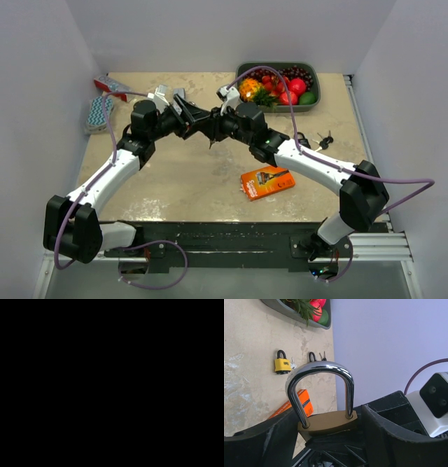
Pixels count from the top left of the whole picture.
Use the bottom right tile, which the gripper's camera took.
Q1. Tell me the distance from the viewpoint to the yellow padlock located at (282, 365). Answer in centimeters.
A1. The yellow padlock located at (282, 365) lies at roughly 37.5 centimeters from the camera.

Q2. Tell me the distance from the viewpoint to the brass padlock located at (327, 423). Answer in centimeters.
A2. The brass padlock located at (327, 423) lies at roughly 13.0 centimeters from the camera.

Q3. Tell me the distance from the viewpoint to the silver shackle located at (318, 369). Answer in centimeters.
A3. The silver shackle located at (318, 369) lies at roughly 8.2 centimeters from the camera.

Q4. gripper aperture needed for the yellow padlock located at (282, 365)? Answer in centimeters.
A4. Edge to edge, the yellow padlock located at (282, 365) spans 4.3 centimeters.

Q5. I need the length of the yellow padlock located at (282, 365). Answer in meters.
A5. In the real world, the longest dimension of the yellow padlock located at (282, 365) is about 0.070 meters.

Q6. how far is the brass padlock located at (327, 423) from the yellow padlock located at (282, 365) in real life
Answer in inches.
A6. The segment joining the yellow padlock located at (282, 365) and the brass padlock located at (327, 423) has a length of 11.7 inches.

